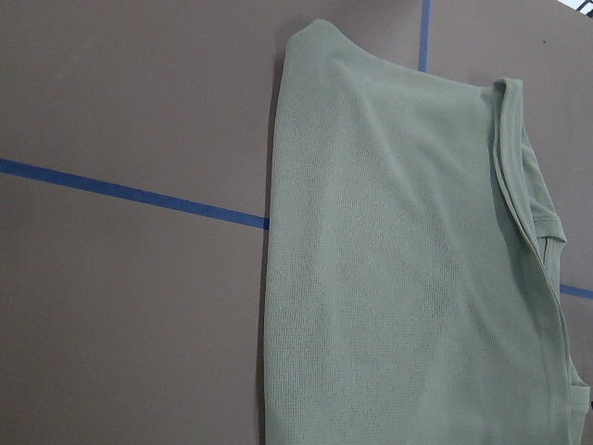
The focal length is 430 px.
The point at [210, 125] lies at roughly 37 centimeters from the camera.
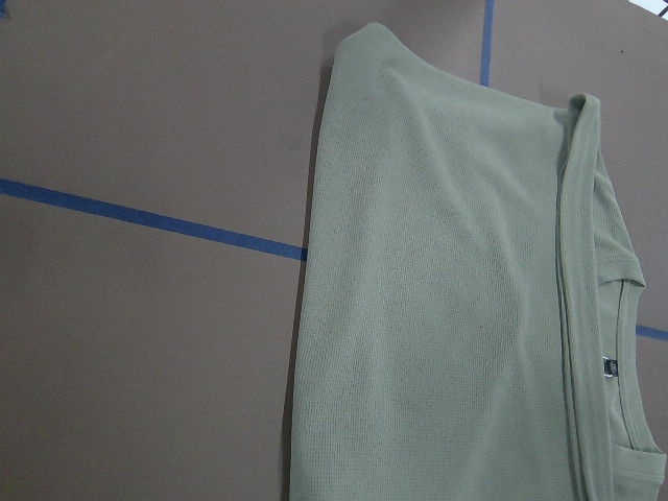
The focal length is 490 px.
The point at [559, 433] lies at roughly 41 centimeters from the camera.
